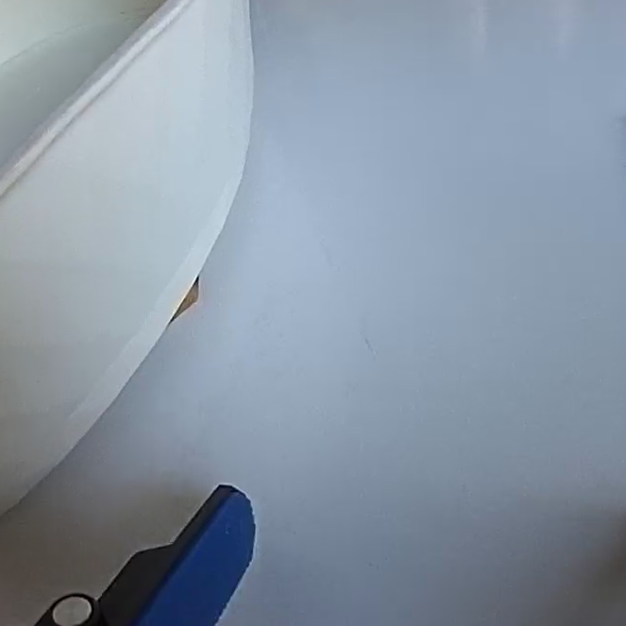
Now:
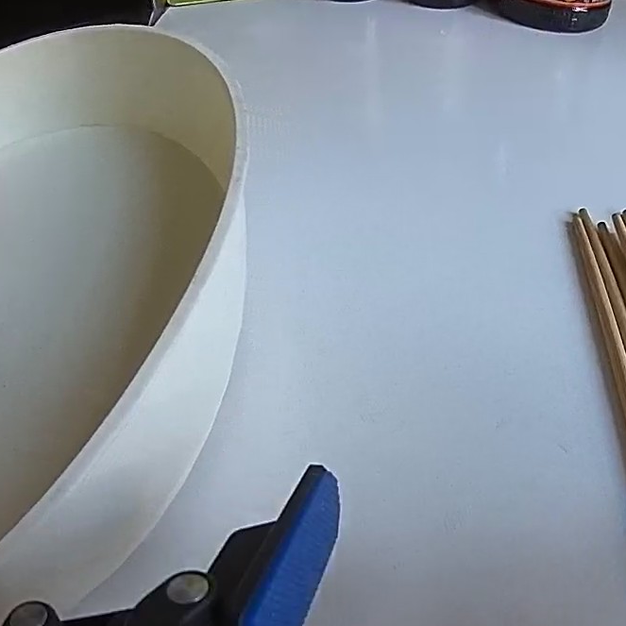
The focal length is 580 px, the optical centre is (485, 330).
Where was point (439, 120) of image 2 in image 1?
[538, 7]
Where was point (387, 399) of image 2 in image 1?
[411, 323]
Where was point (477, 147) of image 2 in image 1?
[582, 36]
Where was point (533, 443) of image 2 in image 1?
[617, 408]
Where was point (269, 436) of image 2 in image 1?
[242, 358]
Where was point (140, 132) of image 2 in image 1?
hidden
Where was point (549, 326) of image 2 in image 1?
out of view
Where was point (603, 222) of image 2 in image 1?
out of view
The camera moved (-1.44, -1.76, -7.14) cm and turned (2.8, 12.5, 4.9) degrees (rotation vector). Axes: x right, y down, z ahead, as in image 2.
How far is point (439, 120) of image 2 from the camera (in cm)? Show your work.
Same point in image 1: (538, 7)
Lens distortion: too large to triangulate
Depth ~ 31.7 cm
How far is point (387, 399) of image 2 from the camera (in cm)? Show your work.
Same point in image 1: (411, 323)
Lens distortion: small
Without the rotation = (411, 323) rotated by (-2.8, -12.5, -4.9) degrees = (277, 364)
Parallax in x = 277 - 387 = -110 px
Pixels from centre = 277 - 485 = -208 px
Depth = (focal length * move right - pixels from centre * move ahead) / parallax = (580 * (-1.44) - (-208) * (-7.14)) / (-110) = (-835.2 - 1485.12) / (-110) = -2320.32 / (-110) = 21.1 cm
